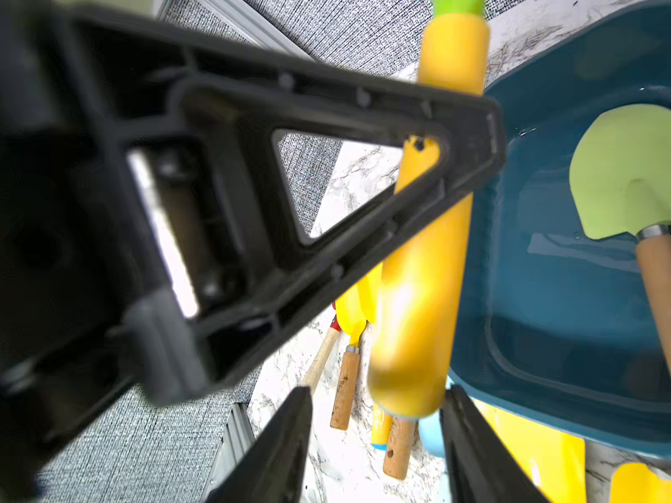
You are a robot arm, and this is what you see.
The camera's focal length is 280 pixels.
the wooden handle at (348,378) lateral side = Left
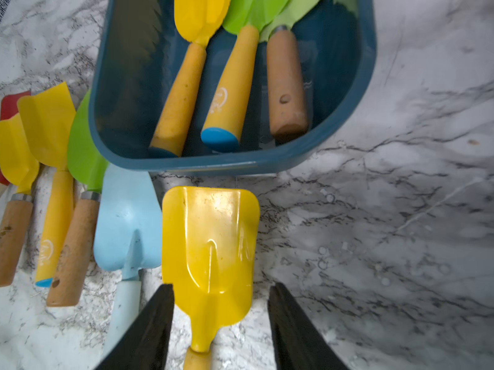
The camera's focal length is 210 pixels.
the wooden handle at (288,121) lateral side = Right
